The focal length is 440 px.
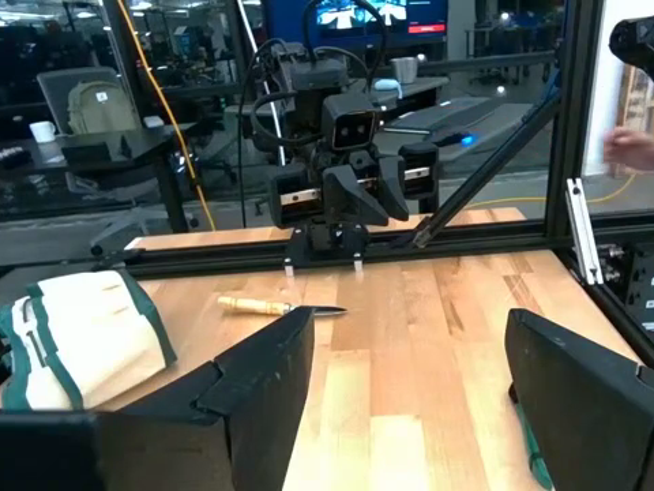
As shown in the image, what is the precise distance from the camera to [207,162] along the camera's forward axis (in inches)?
130.63

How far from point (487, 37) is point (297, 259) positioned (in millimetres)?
3308

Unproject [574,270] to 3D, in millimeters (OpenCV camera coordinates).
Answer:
(357, 36, 604)

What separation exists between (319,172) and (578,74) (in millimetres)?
372

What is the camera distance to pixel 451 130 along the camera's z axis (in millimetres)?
1106

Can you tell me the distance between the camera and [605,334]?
473mm

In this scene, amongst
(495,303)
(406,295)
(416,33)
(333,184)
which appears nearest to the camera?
(333,184)

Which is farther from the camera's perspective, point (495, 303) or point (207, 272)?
point (207, 272)

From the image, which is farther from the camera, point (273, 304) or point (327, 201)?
point (273, 304)

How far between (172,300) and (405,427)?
41.3 cm

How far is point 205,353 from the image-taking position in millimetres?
545

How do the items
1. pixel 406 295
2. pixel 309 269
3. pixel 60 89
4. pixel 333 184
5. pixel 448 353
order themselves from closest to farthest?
pixel 333 184 → pixel 448 353 → pixel 406 295 → pixel 309 269 → pixel 60 89

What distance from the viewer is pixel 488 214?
80.8 centimetres

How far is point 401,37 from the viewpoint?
1.331 meters

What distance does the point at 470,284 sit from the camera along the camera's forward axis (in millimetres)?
608

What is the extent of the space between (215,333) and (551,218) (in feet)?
1.695

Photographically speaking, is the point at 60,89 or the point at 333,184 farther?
the point at 60,89

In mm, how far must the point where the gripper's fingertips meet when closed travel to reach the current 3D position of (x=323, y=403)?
365

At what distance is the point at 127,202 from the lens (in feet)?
11.317

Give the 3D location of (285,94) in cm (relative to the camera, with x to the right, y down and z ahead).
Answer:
(-4.4, -16.3, 48.4)

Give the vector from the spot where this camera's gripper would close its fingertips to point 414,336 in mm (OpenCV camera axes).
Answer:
(86, 89, 413)

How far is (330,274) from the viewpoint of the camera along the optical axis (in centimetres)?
68.5

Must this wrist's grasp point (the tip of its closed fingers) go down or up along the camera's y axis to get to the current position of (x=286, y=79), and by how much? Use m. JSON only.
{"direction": "up", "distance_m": 0.206}

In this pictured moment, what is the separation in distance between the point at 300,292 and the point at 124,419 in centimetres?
60.9

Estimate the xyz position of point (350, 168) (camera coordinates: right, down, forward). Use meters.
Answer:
(0.025, -0.077, 0.445)

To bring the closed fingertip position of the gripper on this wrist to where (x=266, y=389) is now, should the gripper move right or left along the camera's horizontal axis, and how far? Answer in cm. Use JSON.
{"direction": "left", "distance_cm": 3.0}

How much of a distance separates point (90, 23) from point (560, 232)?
3718 mm
